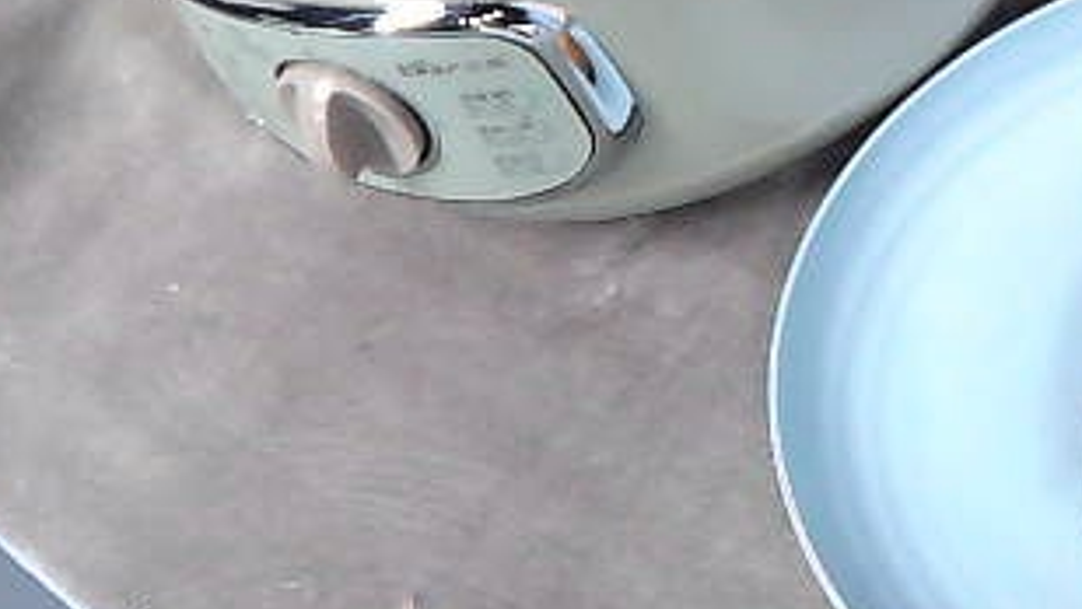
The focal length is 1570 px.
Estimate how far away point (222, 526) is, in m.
0.446
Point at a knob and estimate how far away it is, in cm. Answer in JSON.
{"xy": [358, 124], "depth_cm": 36.6}
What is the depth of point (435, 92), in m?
0.348
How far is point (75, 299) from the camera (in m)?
0.507
